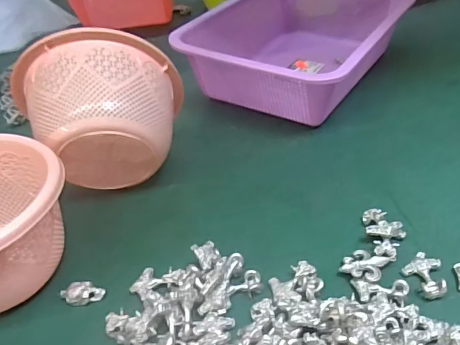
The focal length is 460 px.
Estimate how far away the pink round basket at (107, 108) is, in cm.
42.3
